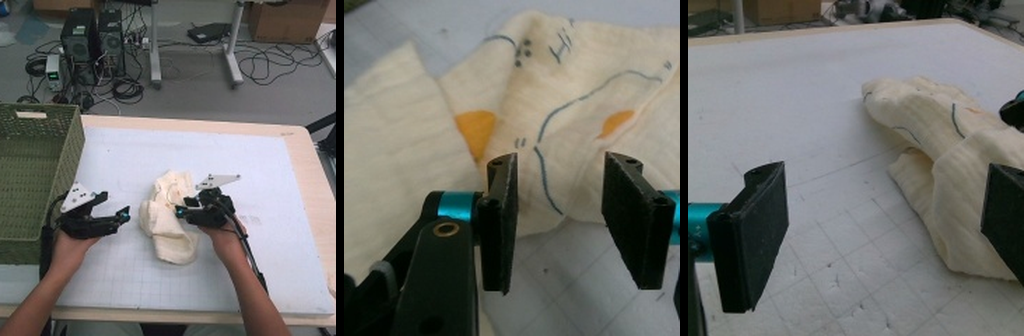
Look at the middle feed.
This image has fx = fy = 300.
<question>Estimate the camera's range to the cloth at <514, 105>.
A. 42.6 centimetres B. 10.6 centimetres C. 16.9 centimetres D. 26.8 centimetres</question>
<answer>C</answer>
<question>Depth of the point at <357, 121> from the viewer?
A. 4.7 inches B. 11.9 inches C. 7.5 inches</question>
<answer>C</answer>
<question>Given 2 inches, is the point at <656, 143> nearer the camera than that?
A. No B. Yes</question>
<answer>A</answer>
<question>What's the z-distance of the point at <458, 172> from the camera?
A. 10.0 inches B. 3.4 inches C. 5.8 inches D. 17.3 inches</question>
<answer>C</answer>
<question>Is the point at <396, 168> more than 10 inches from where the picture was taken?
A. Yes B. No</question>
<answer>B</answer>
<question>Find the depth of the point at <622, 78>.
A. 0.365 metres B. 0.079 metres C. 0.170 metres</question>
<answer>C</answer>
